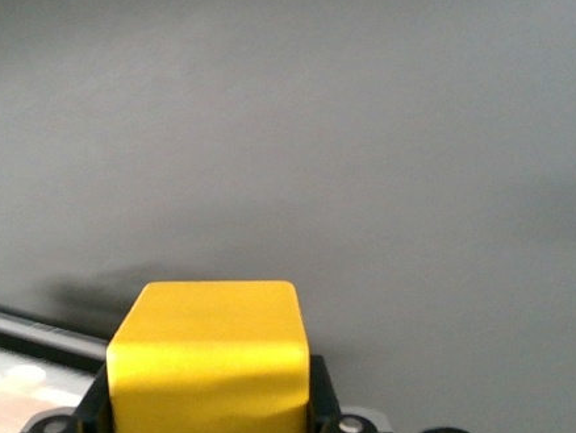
depth from camera for the point at [542, 23]
Reply in plain English. Answer: The point at [542, 23] sits about 41.7 cm away.
how much further is the point at [360, 313] than the yellow block at [205, 396] from the cam
Reply in plain English. Answer: The point at [360, 313] is 39.7 cm farther back.
depth from camera for the point at [349, 421]
Reply in plain English. Answer: About 12.0 cm.
what is distance of the point at [537, 127] to the camera
Reply in plain English. Answer: It's 44.1 cm away.
how far is it the yellow block at [205, 396] to the point at [91, 12]
Reply in plain English. Answer: Looks like 45.9 cm.
